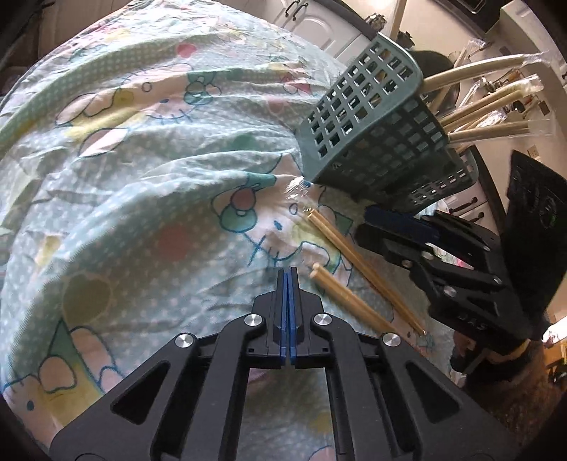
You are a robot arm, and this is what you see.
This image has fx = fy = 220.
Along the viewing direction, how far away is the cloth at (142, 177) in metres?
0.088
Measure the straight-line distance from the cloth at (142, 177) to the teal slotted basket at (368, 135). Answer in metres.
0.132
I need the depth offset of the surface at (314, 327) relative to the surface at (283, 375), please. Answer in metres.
-0.022
